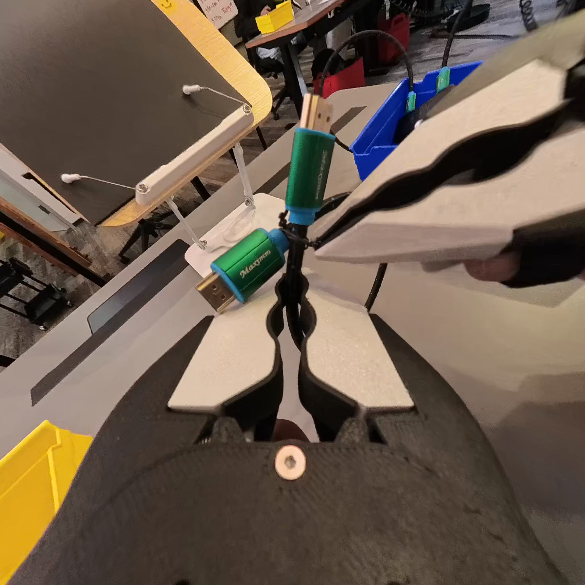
What's nearer the camera in this picture, the white stand located at (234, 228) or the yellow bin located at (25, 474)? Reply in plain English.
The yellow bin is closest.
What's nearer the camera in this picture, the point at (535, 389) or the tilted dark board located at (95, 95)? Reply in plain English.
The point at (535, 389) is closest.
What's nearer the camera in this picture, the point at (222, 401) or the point at (88, 207)? Reply in plain English.
The point at (222, 401) is closest.
What's nearer the camera in this picture, the point at (583, 422) or the blue bin located at (380, 139)? Reply in plain English.
The point at (583, 422) is closest.
What's nearer the camera in this picture, the point at (371, 24) or the point at (123, 356)? Reply in plain English.
The point at (123, 356) is closest.
Looking at this photo, what's the depth of the point at (110, 364)? Use cm. Reply in plain English.
40.8 centimetres or so.
